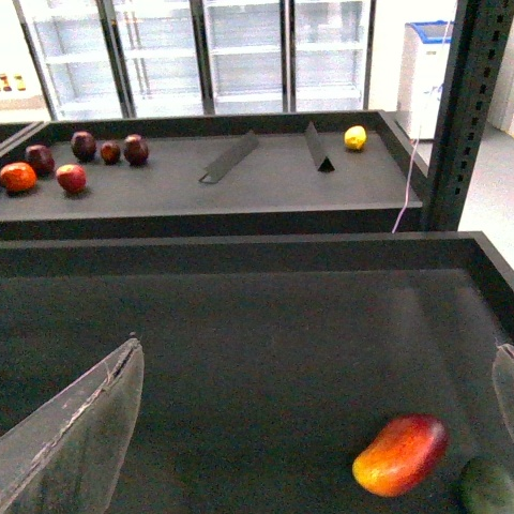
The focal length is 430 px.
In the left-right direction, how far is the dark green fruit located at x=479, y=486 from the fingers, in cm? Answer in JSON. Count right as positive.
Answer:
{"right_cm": 19.0}
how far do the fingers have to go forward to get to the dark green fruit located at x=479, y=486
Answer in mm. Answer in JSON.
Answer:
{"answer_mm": 182}
